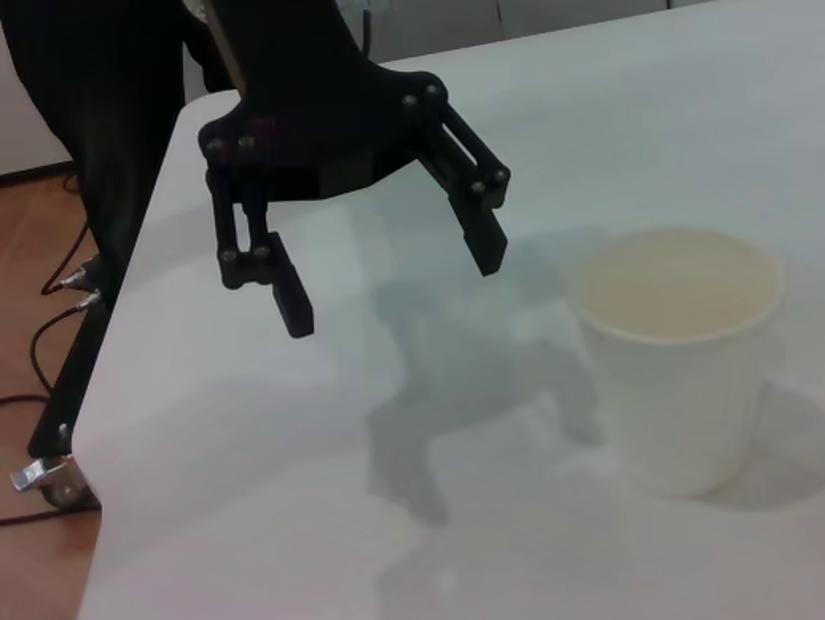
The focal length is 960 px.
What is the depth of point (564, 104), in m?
0.685
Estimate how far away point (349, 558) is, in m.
0.368
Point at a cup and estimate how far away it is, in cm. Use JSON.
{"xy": [674, 305], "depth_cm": 37.9}
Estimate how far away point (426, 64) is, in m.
0.775
